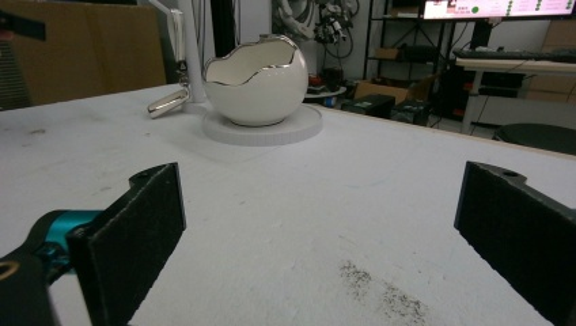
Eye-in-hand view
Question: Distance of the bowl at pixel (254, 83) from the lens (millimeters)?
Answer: 321 mm or so.

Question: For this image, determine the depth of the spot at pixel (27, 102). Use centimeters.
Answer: 91.9 cm.

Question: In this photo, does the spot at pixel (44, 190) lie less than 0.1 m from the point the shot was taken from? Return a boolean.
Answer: False

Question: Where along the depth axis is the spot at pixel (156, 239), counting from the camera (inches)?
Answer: Close to 3.0 in.

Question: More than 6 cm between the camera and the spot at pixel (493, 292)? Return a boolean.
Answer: True

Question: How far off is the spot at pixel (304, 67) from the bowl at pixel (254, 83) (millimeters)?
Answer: My estimate is 74 mm.

